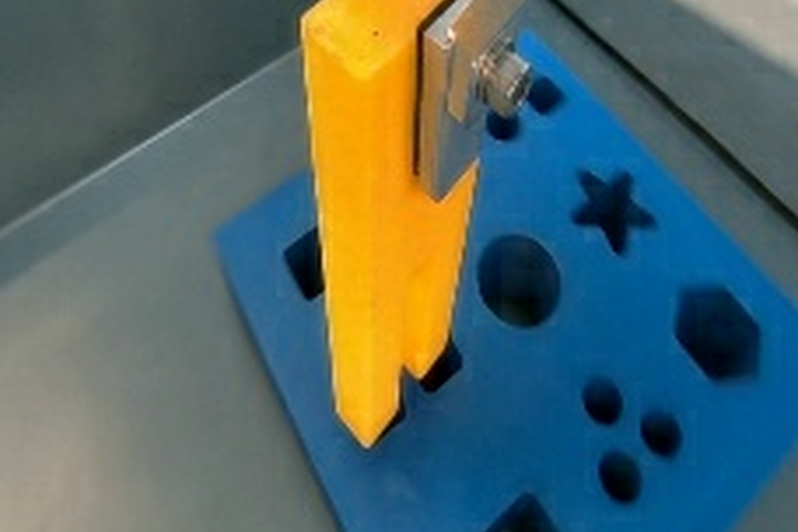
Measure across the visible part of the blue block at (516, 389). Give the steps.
Actual size: about 22.9 cm
Endpoints: (330, 507), (736, 251)
Apparent size = sqrt((736 - 330)^2 + (507 - 251)^2) = 480 px
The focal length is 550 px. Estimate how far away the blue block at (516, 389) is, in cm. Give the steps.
Distance = focal length * actual size / apparent size = 550 * 22.9 / 480 = 26.2 cm
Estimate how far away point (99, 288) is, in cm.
33.7
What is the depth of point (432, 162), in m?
0.135
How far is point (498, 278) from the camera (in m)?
0.312
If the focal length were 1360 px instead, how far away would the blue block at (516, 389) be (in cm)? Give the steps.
Distance = focal length * actual size / apparent size = 1360 * 22.9 / 480 = 64.9 cm
